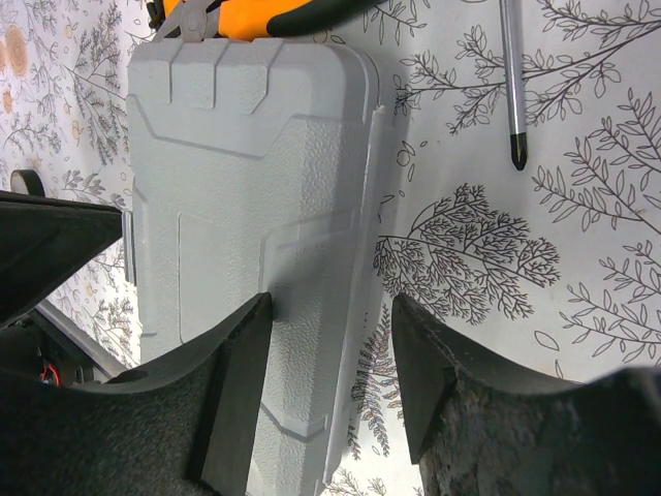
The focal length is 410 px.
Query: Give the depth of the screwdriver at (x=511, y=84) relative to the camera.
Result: approximately 0.130 meters
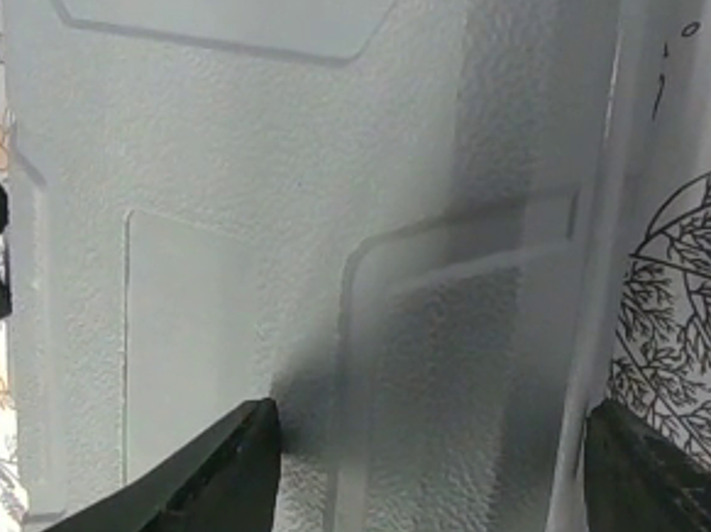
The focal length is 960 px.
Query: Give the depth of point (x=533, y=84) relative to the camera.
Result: approximately 0.119 meters
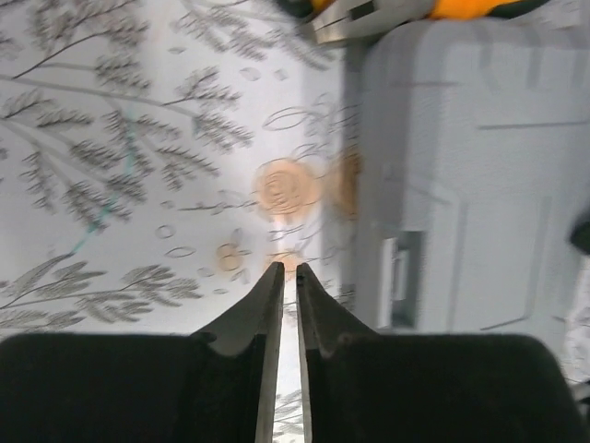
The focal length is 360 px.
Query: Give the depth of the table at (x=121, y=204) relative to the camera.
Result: approximately 0.143 meters
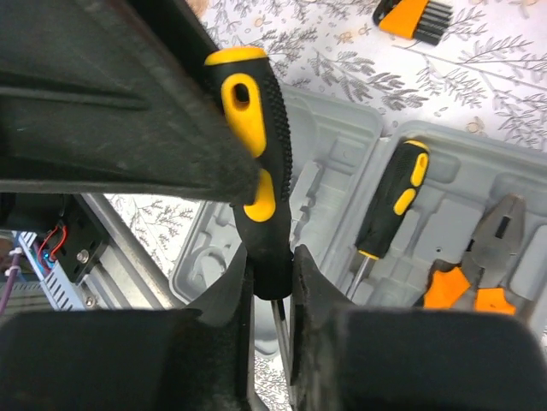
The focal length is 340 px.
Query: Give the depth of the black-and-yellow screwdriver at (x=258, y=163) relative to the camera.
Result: approximately 0.093 meters
